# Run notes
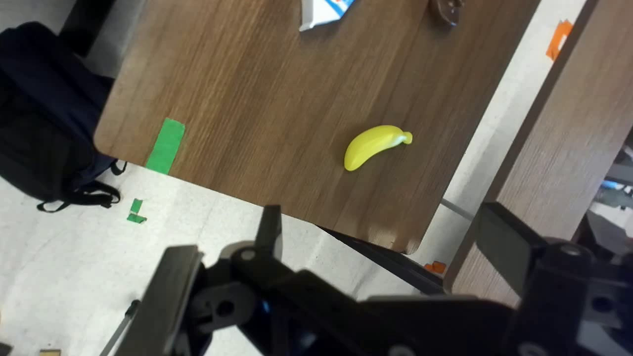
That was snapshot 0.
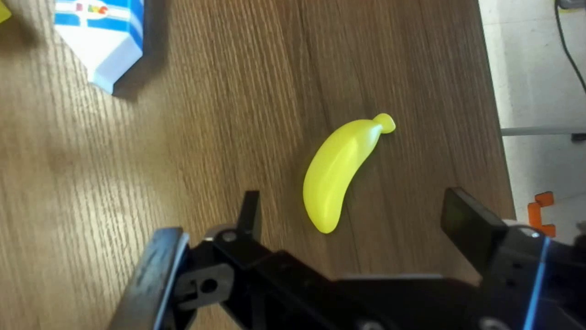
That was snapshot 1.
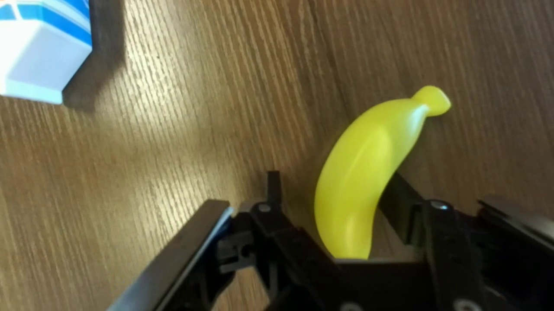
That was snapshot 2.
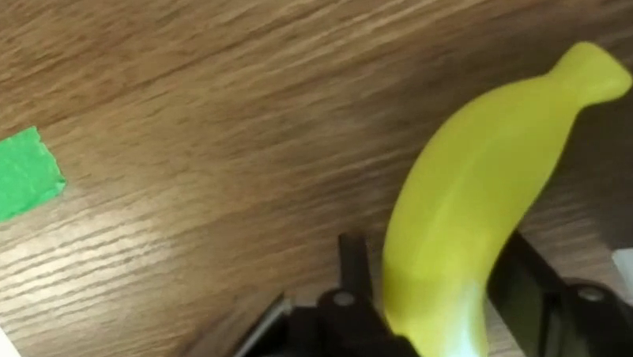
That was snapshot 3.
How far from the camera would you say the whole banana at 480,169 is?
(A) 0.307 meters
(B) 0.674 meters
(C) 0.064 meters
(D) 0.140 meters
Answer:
D
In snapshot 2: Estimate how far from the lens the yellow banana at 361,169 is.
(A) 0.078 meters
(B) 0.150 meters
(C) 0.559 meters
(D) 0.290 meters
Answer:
B
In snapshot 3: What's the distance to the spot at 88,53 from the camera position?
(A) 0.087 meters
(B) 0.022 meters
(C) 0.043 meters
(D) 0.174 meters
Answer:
D
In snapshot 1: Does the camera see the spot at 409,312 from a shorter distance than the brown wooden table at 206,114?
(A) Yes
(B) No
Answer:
A
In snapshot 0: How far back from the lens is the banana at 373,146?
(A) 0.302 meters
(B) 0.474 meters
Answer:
B
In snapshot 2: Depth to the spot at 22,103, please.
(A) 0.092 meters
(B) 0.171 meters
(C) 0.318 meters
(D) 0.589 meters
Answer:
B
